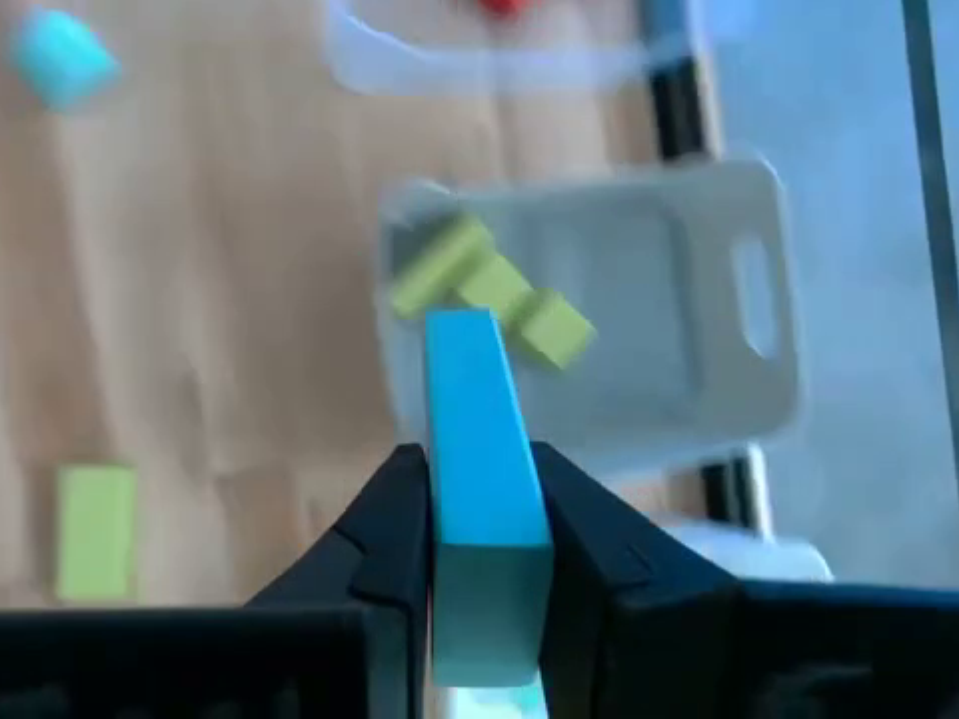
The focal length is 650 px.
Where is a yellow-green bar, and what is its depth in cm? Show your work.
Position in the image: (98, 488)
Endpoints: (58, 533), (134, 533)
Size in pixels = 134 − 58 = 76 px
Real size ≈ 3.3 cm
Distance = focal length × real size ÷ size in pixels = 650 × 3.3 ÷ 76 = 28.2 cm
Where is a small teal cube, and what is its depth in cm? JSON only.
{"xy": [66, 66], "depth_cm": 29.4}
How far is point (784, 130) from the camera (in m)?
1.433
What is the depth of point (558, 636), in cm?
7.1
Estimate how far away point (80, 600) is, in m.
0.310
